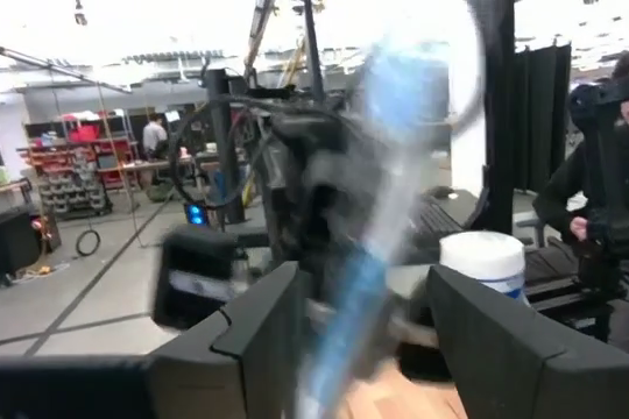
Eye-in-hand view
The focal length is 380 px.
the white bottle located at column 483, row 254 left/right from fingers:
Right 7.2 inches
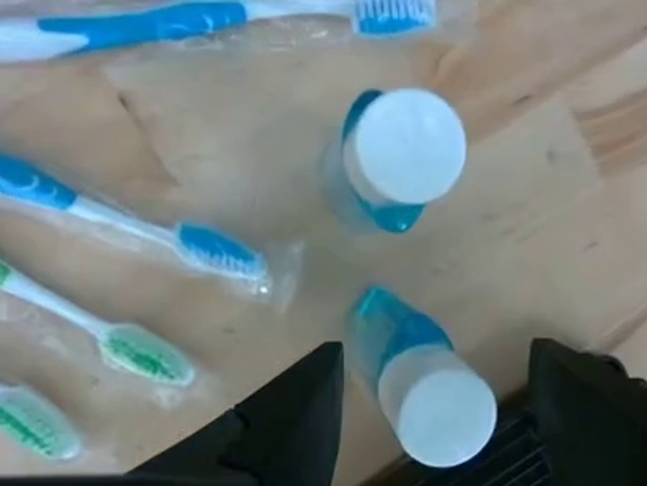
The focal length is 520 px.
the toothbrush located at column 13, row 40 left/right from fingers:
Left 5.1 inches
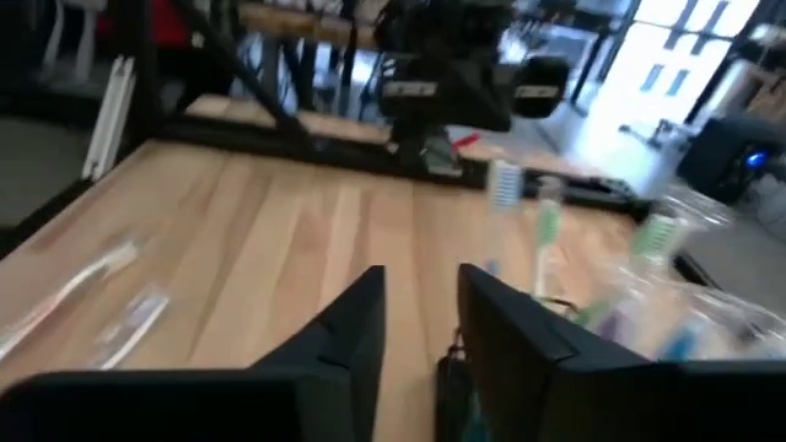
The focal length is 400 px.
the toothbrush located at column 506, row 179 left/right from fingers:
Right 2.2 inches
